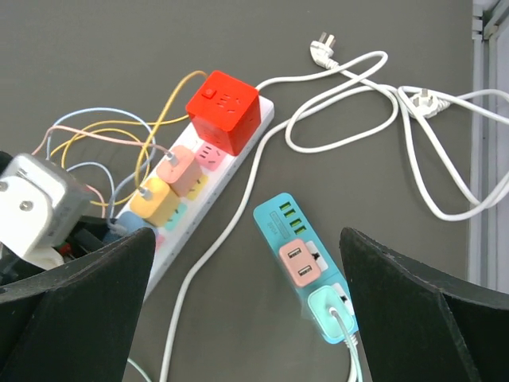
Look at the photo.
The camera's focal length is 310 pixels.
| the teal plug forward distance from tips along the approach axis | 2.4 cm. |
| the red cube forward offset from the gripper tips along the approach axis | 19.2 cm. |
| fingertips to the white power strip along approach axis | 10.5 cm. |
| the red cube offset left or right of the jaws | 2.7 cm to the left. |
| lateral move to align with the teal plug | 6.5 cm to the right. |
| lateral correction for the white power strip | Left. |
